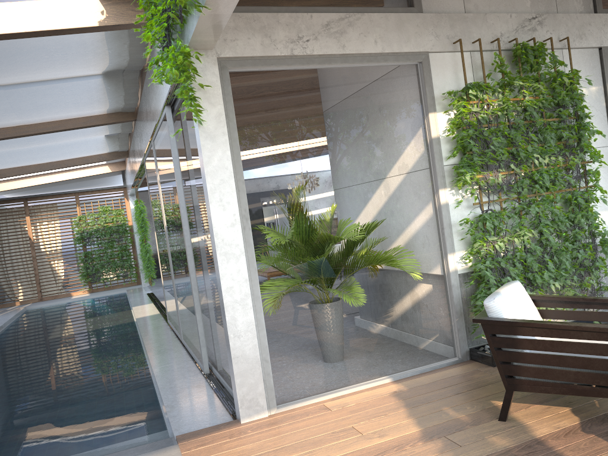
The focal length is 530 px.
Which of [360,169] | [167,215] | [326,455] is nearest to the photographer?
[326,455]

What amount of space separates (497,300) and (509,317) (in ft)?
0.41

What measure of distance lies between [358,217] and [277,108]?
1065 millimetres

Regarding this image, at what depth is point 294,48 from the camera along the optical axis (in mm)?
4019

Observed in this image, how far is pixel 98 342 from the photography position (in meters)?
8.14

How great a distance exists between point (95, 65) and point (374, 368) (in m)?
4.60

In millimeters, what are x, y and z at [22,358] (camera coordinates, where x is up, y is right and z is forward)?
(-1924, -4159, 7773)

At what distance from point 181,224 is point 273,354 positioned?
2.02 metres

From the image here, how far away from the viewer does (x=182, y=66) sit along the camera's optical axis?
3.46 m

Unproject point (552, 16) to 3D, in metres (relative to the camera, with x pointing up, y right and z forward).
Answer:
(1.97, 2.32, 4.92)

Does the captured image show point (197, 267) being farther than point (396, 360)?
Yes

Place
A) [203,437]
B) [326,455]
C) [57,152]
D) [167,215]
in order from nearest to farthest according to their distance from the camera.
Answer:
[326,455]
[203,437]
[167,215]
[57,152]

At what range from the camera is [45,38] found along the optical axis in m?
5.17

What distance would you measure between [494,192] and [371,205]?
1107mm

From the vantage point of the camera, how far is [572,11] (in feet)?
16.6

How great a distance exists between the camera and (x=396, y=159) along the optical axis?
4.37 meters

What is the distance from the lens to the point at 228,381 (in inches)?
181

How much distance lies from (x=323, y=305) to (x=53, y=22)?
3.41m

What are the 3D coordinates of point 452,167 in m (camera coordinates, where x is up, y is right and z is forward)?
(0.52, 1.28, 4.54)

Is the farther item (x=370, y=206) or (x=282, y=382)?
(x=370, y=206)

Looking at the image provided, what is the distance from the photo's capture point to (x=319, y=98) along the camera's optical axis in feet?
13.6

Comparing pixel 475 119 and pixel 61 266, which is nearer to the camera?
pixel 475 119

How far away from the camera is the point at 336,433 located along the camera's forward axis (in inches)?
135
